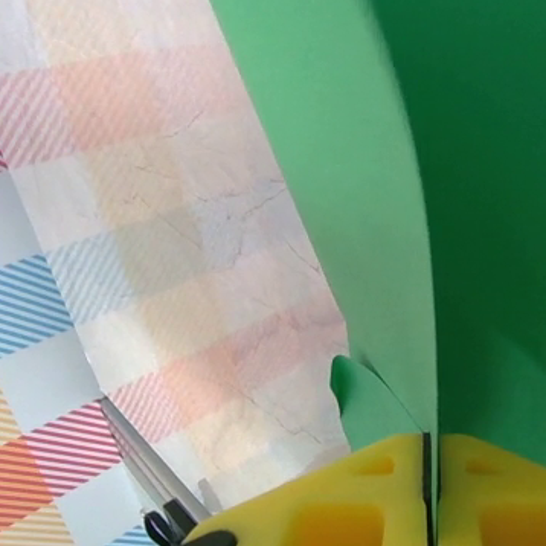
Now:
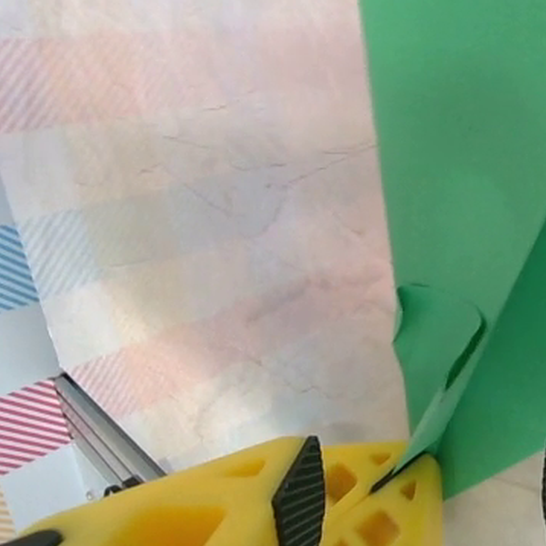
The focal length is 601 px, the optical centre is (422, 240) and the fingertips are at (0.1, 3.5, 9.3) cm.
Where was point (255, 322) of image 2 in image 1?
[241, 358]
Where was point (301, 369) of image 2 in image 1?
[289, 410]
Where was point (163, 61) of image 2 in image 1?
[121, 88]
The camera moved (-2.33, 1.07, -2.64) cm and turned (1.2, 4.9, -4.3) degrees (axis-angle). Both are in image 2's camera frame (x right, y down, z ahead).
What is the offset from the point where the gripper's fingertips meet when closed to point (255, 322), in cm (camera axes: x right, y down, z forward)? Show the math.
Same point in image 1: (241, 358)
Lens distortion: small
With the camera's turn undone = (241, 358) rotated by (-1.2, -4.9, 4.3) degrees = (173, 359)
Shift in x = 173 - 255 = -82 px
Pixels from centre = 173 - 422 = -249 px
Depth = (focal length * move right - pixels from centre * move ahead) / shift = (601 * (-2.33) - (-249) * (-2.64)) / (-82) = (-1400.33 - 657.36) / (-82) = -2057.69 / (-82) = 25.1 cm
Right of the camera = (x - centre x) * depth / focal length = (255 - 422) * 25.1 / 601 = -7.0 cm
Down from the camera = (y - centre y) * depth / focal length = (322 - 240) * 25.1 / 601 = 3.4 cm
Offset = (right, down, depth) - fingertips = (-7.0, 3.4, 25.1) - (0.1, 3.5, 9.3) = (-7.1, -0.1, 15.8) cm
Is that point where the fingertips would close? no
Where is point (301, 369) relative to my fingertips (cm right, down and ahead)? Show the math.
Same point in image 1: (289, 410)
Lens distortion: small
With the camera's turn undone = (289, 410) rotated by (-1.2, -4.9, 4.3) degrees = (220, 415)
Shift in x = 220 - 301 = -81 px
Pixels from centre = 220 - 422 = -202 px
Depth = (focal length * move right - pixels from centre * move ahead) / shift = (601 * (-2.33) - (-202) * (-2.64)) / (-81) = (-1400.33 - 533.28) / (-81) = -1933.61 / (-81) = 23.9 cm
Right of the camera = (x - centre x) * depth / focal length = (301 - 422) * 23.9 / 601 = -4.8 cm
Down from the camera = (y - centre y) * depth / focal length = (369 - 240) * 23.9 / 601 = 5.1 cm
Offset = (right, down, depth) - fingertips = (-4.8, 5.1, 23.9) - (0.1, 3.5, 9.3) = (-4.9, 1.6, 14.6) cm
Is that point where the fingertips would close? no
